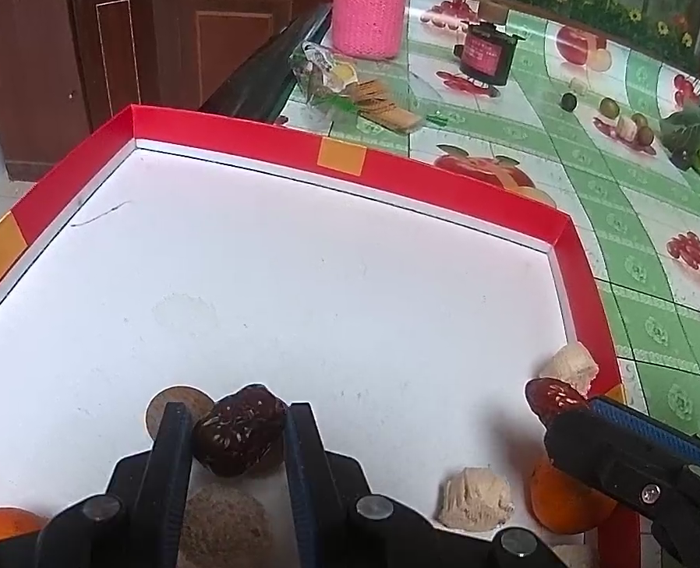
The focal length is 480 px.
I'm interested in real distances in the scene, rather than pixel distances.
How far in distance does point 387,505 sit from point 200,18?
1.432 metres

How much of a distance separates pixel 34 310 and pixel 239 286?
87mm

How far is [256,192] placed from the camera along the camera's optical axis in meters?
0.245

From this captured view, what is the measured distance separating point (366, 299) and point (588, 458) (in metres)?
0.118

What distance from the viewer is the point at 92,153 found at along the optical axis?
0.699ft

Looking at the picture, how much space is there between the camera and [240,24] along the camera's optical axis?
1200mm

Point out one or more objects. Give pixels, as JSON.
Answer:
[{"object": "round brown fruit", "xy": [162, 400]}]

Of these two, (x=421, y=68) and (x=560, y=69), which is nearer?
(x=421, y=68)

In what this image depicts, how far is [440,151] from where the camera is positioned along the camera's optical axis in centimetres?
34.2

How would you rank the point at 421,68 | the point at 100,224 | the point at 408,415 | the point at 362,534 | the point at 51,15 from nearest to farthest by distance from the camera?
the point at 362,534 < the point at 408,415 < the point at 100,224 < the point at 421,68 < the point at 51,15

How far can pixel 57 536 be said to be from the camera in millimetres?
59

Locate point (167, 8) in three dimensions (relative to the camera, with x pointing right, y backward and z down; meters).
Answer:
(-0.487, -1.162, -0.815)

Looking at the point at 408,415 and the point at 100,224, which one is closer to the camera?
the point at 408,415

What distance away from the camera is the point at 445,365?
19.1 centimetres

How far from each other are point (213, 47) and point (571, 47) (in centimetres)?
105.0

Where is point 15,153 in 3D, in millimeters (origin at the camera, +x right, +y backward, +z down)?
(-1144, -1344, -479)

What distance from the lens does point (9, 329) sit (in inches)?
6.04

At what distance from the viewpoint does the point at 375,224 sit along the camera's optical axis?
0.247 meters
